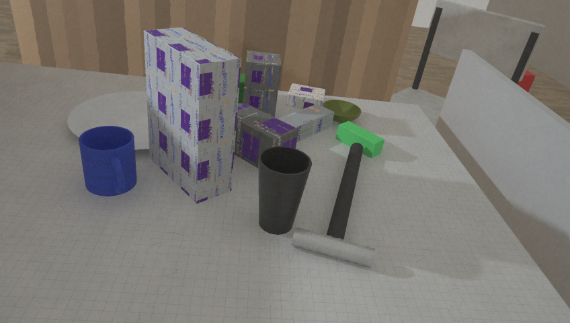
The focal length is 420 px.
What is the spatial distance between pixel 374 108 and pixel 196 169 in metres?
0.57

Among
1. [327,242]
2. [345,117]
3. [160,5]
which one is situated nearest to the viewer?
[327,242]

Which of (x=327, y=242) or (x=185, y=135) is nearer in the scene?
(x=327, y=242)

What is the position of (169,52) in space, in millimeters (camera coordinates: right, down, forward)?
(-156, -148, 571)

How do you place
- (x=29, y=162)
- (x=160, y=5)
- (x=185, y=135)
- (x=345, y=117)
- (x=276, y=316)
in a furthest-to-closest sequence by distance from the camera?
1. (x=160, y=5)
2. (x=345, y=117)
3. (x=29, y=162)
4. (x=185, y=135)
5. (x=276, y=316)

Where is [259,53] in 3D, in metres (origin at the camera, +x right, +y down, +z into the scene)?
(-0.053, -0.221, 0.865)

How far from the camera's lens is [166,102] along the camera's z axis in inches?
24.42

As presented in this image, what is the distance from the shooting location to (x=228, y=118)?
599 millimetres

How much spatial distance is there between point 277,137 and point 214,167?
0.415 feet

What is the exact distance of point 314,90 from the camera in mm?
1007

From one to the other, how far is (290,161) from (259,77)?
0.29 metres

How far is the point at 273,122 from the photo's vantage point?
2.442 ft

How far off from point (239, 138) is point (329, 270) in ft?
0.98

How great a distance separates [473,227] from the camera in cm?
67.7

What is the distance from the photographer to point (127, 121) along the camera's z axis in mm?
817

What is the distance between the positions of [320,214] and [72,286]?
349 mm

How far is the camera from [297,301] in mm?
508

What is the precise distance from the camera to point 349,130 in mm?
842

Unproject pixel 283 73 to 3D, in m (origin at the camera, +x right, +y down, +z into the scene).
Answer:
(-0.003, -0.266, 1.280)

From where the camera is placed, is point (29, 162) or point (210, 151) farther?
point (29, 162)

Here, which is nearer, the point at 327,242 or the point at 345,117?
the point at 327,242

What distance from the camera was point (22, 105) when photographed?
32.43 inches

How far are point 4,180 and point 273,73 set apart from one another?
1.590 ft
